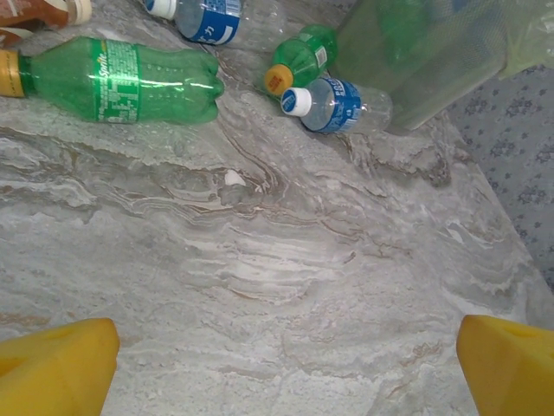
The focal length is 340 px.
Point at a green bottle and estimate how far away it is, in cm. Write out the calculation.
Location: (108, 81)
Edge pixels: (106, 121), (115, 40)
Span in the image = sqrt((115 - 106)^2 + (121 - 40)^2) = 81 px
True span ≈ 5.9 cm
Depth = focal length * true span / span in the image = 340 * 5.9 / 81 = 24.8 cm
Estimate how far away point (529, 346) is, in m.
0.071
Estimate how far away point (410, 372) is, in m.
0.333
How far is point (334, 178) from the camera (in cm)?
41.1
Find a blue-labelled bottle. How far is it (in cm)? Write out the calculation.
Location: (331, 106)
Edge pixels: (336, 132), (337, 80)
Span in the image = sqrt((337 - 336)^2 + (132 - 80)^2) = 52 px
True span ≈ 6.0 cm
Depth = focal length * true span / span in the image = 340 * 6.0 / 52 = 39.2 cm
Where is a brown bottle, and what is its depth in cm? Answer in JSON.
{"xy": [23, 17], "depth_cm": 24.5}
